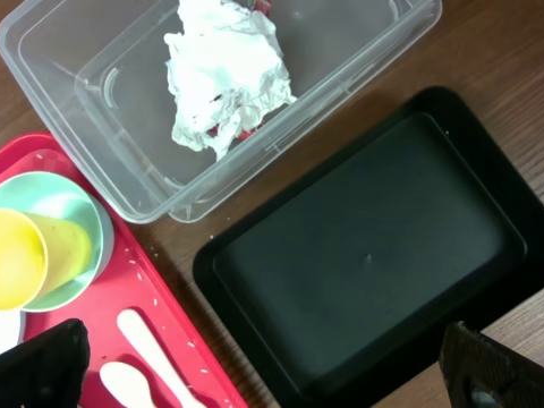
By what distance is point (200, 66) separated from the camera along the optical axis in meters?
0.300

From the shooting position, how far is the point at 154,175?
1.147ft

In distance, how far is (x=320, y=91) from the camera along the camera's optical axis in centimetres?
26.0

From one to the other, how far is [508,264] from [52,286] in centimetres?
39.2

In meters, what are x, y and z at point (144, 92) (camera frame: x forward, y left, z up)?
(0.354, 0.124, 0.109)

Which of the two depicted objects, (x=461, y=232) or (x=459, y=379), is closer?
(x=459, y=379)

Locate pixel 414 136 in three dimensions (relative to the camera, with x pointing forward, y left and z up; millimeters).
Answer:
(345, -133, 63)

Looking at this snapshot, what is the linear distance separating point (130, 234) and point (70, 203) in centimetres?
6.6

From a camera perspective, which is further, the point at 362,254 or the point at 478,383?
the point at 362,254

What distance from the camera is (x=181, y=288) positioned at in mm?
350

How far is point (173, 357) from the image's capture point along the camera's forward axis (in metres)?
0.346

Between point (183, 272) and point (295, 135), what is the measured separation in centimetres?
16.8

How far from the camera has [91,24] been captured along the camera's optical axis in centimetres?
31.0

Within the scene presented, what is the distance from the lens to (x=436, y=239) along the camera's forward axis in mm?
341

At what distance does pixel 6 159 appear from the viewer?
0.353 metres

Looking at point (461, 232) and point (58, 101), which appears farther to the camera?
point (461, 232)

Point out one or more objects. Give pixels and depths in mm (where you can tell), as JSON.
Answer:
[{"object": "clear tub", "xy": [76, 51]}, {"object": "black tray", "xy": [381, 261], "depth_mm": 342}, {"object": "crumpled white tissue", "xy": [224, 74], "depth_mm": 309}]

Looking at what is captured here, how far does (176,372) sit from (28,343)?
30.2 cm
